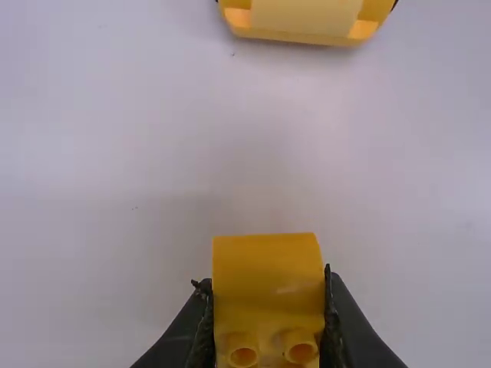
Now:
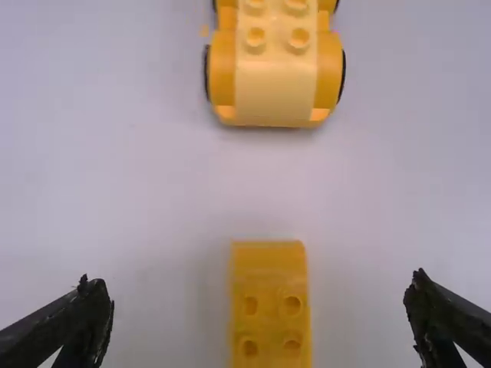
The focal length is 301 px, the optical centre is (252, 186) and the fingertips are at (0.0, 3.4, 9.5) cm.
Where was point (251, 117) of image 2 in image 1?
[270, 29]
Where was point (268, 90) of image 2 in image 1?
out of view
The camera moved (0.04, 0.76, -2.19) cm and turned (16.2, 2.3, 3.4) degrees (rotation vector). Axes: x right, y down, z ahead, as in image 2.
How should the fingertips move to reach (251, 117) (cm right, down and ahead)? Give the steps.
Match in image 1: (270, 29)
Lens distortion: small
With the camera's turn undone = (270, 29) rotated by (-16.2, -2.3, -3.4) degrees = (251, 125)
Parallax in y = 125 − 117 = 8 px, too small to triangulate
Estimated depth ≈ 12.9 cm
Right of the camera = (x − centre x) × depth ÷ focal length = (251 − 252) × 12.9 ÷ 301 = 0.0 cm
Down from the camera = (y − centre y) × depth ÷ focal length = (117 − 186) × 12.9 ÷ 301 = -3.0 cm
From the fingertips = (right, down, depth) − fingertips = (0.0, -3.0, 12.9) − (0.0, 3.4, 9.5) = (0.0, -6.4, 3.4) cm
Between the fingers? no
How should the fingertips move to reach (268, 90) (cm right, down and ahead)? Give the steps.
Match in image 1: out of view, so can't triangulate
Estimated depth ≈ 11.8 cm
Right of the camera = (x − centre x) × depth ÷ focal length = (268 − 252) × 11.8 ÷ 301 = 0.6 cm
Down from the camera = (y − centre y) × depth ÷ focal length = (90 − 186) × 11.8 ÷ 301 = -3.8 cm
From the fingertips = (right, down, depth) − fingertips = (0.6, -3.8, 11.8) − (0.0, 3.4, 9.5) = (0.6, -7.2, 2.3) cm
Between the fingers? no
